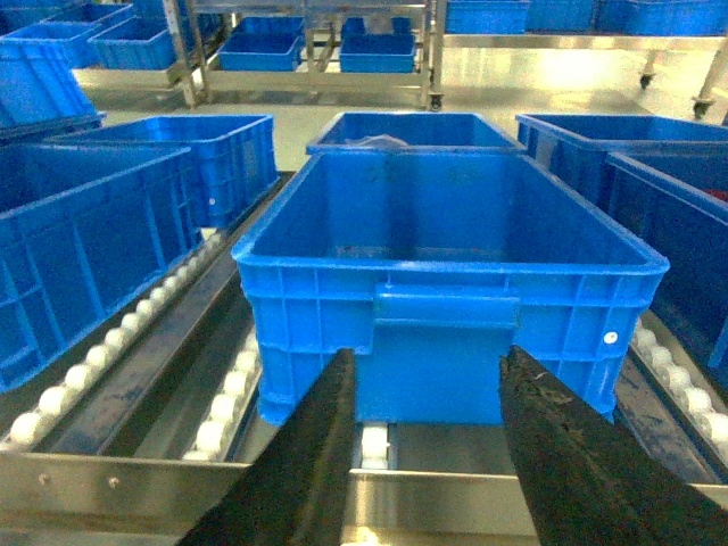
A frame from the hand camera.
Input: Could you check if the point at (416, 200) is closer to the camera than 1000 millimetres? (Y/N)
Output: Y
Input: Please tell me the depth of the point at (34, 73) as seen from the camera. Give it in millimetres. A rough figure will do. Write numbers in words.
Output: Nine hundred eighty-one millimetres
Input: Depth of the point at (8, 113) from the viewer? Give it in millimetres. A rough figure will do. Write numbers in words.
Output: Nine hundred twenty millimetres
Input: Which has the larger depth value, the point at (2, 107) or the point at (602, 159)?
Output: The point at (2, 107)
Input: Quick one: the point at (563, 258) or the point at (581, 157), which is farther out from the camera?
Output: The point at (581, 157)
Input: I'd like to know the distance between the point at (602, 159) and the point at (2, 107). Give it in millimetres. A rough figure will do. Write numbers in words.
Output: One thousand one hundred thirty-four millimetres
